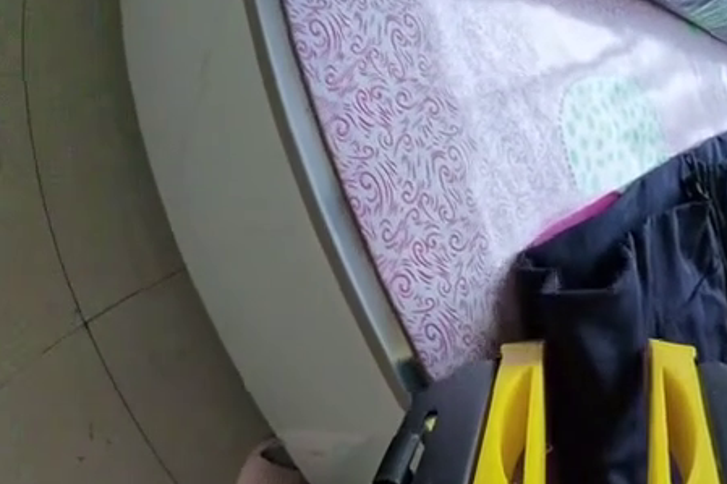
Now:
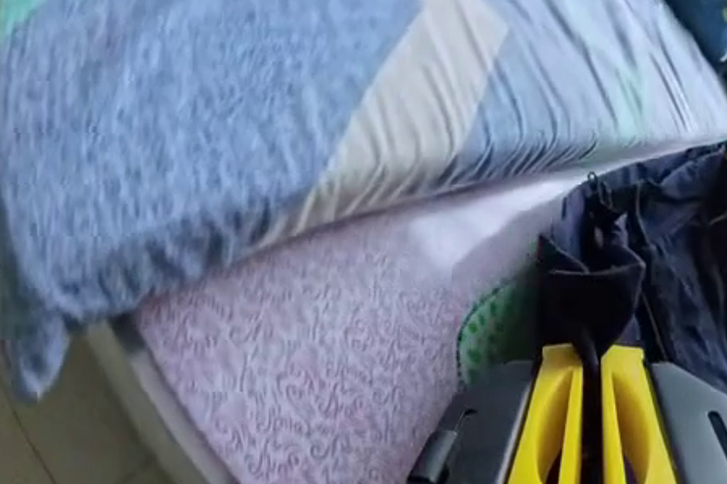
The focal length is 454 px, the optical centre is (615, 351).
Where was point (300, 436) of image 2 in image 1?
[387, 75]
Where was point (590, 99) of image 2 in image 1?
out of view
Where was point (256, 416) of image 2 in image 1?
[350, 35]
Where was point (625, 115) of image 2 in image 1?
out of view
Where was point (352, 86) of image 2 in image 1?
out of view
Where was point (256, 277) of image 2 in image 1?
out of view
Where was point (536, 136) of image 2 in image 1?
out of view
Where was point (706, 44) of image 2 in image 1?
out of view
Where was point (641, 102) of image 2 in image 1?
out of view
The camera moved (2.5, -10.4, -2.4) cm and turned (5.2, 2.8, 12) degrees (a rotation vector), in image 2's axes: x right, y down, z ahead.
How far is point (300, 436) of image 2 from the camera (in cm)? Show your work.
Same point in image 1: (387, 75)
Lens distortion: too large to triangulate
Estimated depth ~ 16.4 cm
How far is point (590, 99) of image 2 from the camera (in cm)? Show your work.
Same point in image 1: out of view, so can't triangulate
Estimated depth ~ 34.8 cm
